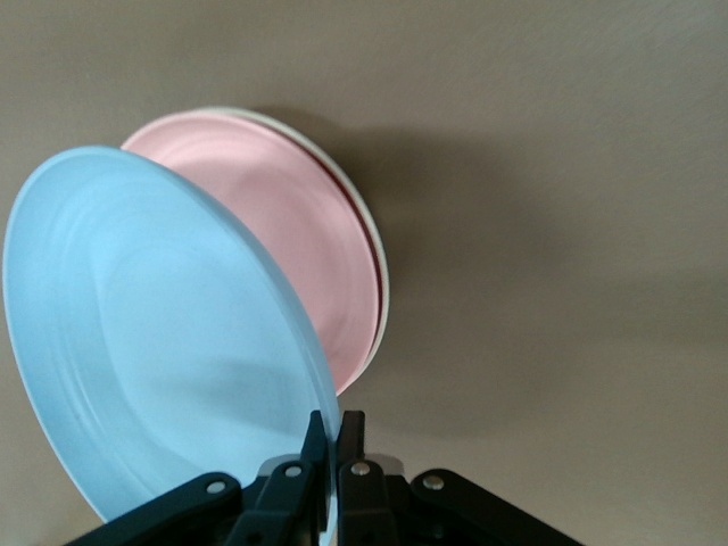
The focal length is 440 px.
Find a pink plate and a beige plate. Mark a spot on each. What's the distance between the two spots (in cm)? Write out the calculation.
Pink plate: at (308, 228), depth ≈ 25.3 cm
Beige plate: at (383, 286), depth ≈ 25.4 cm
Offset across the image ≈ 5.4 cm
Depth offset = 25.4 − 25.3 = 0.1 cm
Total distance = √(offset across the image² + depth offset²) = √(5.4² + 0.1²) = 5.4 cm
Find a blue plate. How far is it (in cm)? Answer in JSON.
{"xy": [160, 330], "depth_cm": 20.9}
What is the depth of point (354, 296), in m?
0.256
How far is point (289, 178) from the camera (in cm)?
24.6
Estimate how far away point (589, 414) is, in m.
0.258
